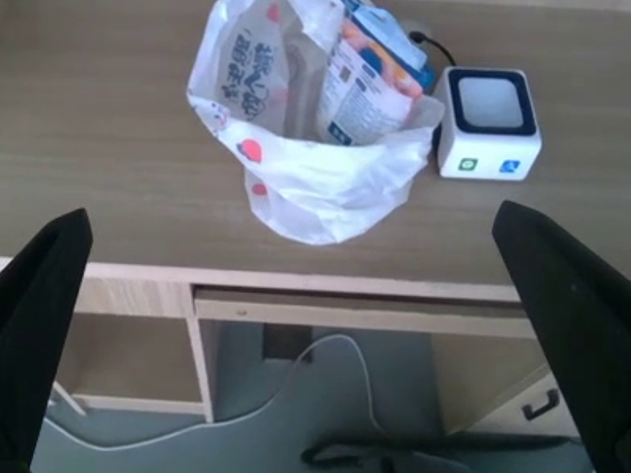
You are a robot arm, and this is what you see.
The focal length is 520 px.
In camera coordinates, pixel [225, 470] has a depth of 103 cm.
The distance between the lens and pixel [143, 375] is 100 cm.
Between pixel [328, 363] and pixel [258, 165], the one closer to the camera is pixel [258, 165].
Pixel [272, 454] appears at a camera distance of 106 cm.
